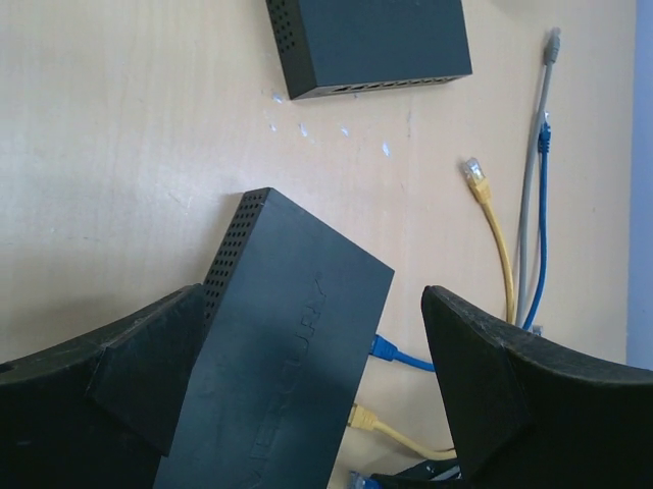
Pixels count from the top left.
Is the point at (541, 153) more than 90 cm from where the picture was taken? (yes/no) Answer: no
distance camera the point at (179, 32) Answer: ~17.9 cm
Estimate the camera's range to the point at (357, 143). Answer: ~25.2 cm
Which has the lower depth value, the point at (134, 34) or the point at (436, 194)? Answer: the point at (134, 34)
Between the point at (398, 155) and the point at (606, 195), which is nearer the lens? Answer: the point at (398, 155)
